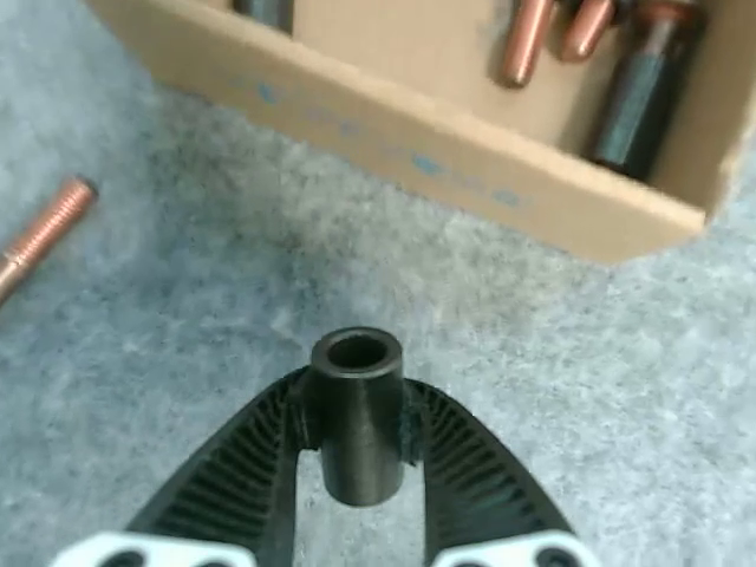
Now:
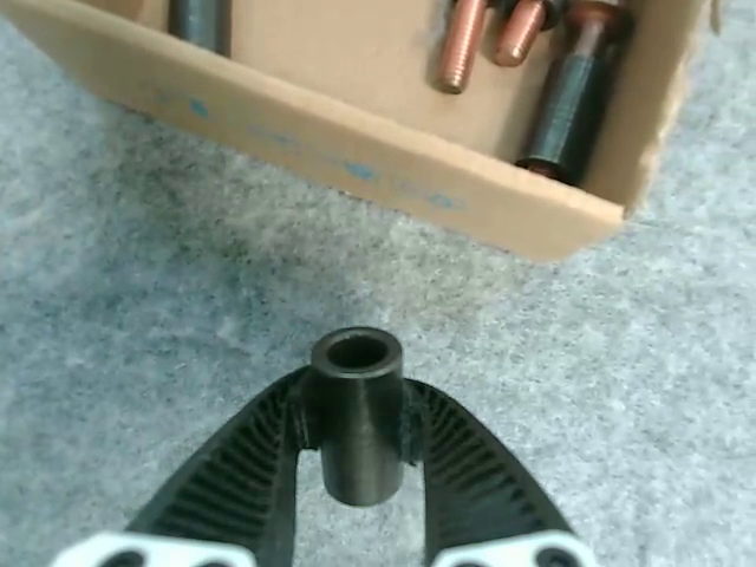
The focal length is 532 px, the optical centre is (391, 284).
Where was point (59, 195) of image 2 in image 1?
[119, 178]
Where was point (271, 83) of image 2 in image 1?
[346, 77]
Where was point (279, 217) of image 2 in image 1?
[334, 209]
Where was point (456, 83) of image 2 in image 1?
[520, 77]
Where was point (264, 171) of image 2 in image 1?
[320, 162]
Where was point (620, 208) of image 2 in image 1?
[701, 213]
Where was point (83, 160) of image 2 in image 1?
[142, 142]
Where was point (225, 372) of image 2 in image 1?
[276, 364]
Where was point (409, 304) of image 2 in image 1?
[462, 302]
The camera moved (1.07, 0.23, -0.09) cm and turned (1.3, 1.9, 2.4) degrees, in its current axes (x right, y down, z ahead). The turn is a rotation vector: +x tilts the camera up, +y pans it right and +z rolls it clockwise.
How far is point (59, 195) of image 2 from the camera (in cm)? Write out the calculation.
Match in image 1: (119, 178)
Lens distortion: small
With the camera's turn undone = (119, 178) rotated by (-1.3, -1.9, -2.4) degrees = (93, 201)
Shift in x = 93 - 59 = 34 px
Pixels from centre = 93 - 391 = -298 px
Depth = (focal length * move right - pixels from centre * move ahead) / shift = (532 * 1.07 - (-298) * (-0.09)) / 34 = (569.24 - 26.82) / 34 = 542.42 / 34 = 16.0 cm
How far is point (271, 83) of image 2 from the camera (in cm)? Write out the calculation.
Match in image 1: (346, 77)
Lens distortion: small
With the camera's turn undone = (346, 77) rotated by (-1.3, -1.9, -2.4) degrees = (320, 92)
Shift in x = 320 - 271 = 49 px
Pixels from centre = 320 - 391 = -71 px
Depth = (focal length * move right - pixels from centre * move ahead) / shift = (532 * 1.07 - (-71) * (-0.09)) / 49 = (569.24 - 6.39) / 49 = 562.85 / 49 = 11.5 cm
